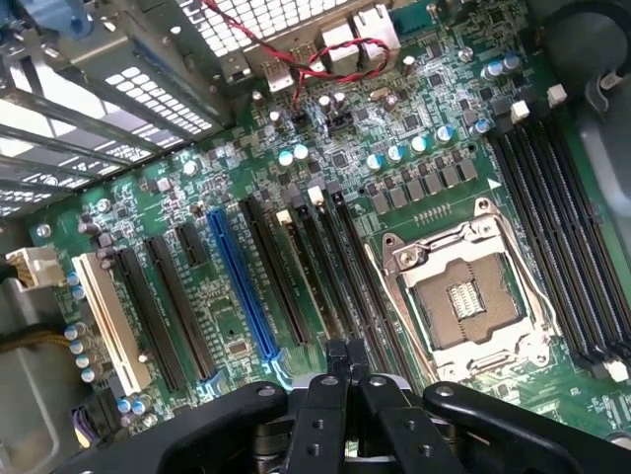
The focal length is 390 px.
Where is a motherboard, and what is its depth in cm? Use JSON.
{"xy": [390, 212], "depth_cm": 22.2}
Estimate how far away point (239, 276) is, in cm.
22.1
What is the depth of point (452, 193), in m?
0.220
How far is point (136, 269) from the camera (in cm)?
22.9
